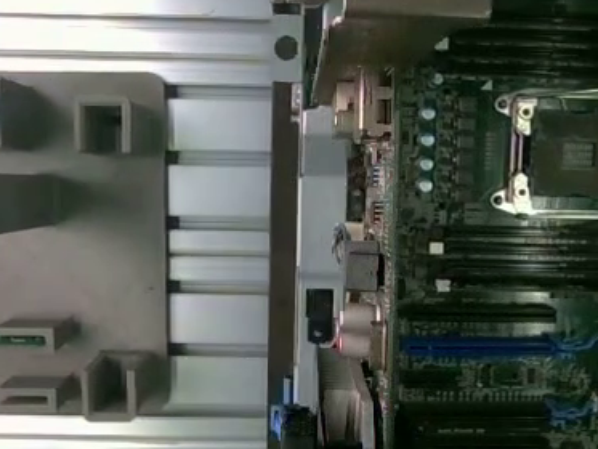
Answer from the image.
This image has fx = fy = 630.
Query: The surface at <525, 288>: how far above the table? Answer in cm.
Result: 1.8cm.
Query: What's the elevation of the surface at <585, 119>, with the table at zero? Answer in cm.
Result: 1.8cm.
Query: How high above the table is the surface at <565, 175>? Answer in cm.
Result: 1.8cm.
